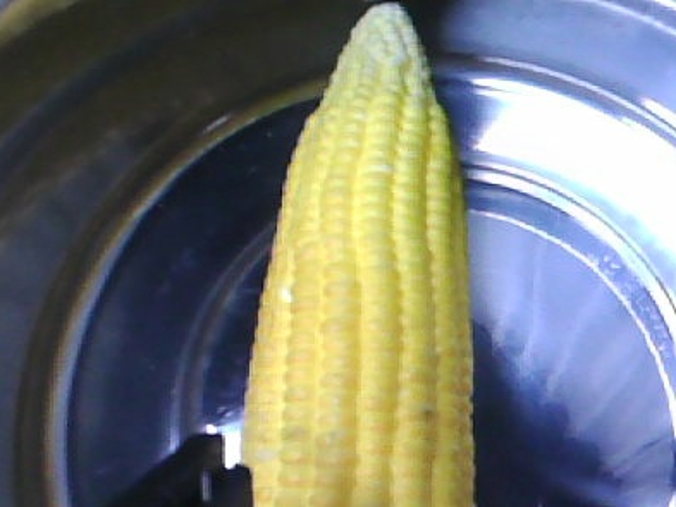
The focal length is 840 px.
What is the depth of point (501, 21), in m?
0.215
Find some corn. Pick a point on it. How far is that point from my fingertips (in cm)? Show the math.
Where the fingertips would meet: at (480, 487), depth ≈ 11.7 cm
Corn: at (358, 408), depth ≈ 16.0 cm
Forward = object depth − fingertip depth = 16.0 − 11.7 = 4.3 cm
Right of the fingertips ≈ -2.2 cm
Down from the fingertips ≈ -0.3 cm
Total distance = √(forward² + right² + down²) = √(4.3² + (-2.2)² + (-0.3)²) = 4.8 cm
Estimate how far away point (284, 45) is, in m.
0.211
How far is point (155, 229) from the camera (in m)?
0.215
